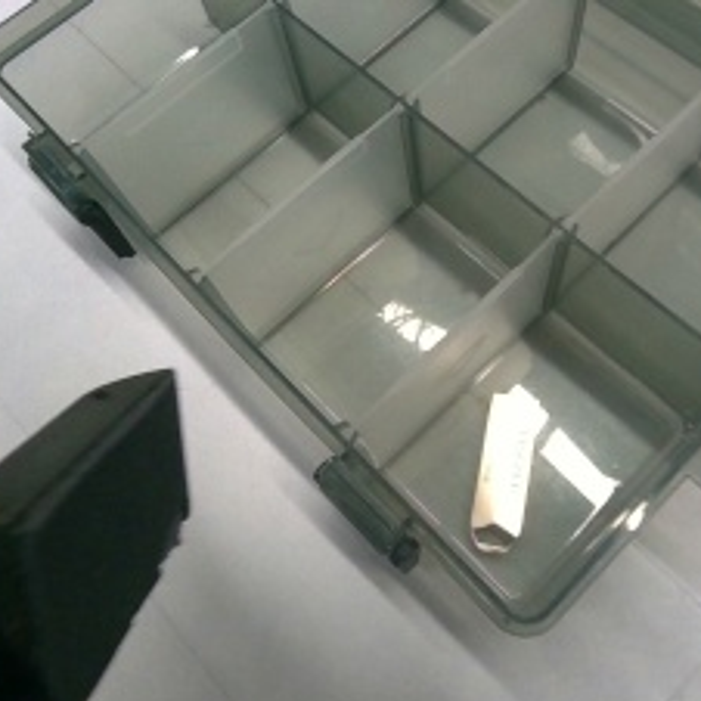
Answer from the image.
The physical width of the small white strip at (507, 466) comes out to 1.2 centimetres.
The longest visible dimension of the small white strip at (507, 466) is 4.2 centimetres.
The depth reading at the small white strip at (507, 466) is 15.9 centimetres.
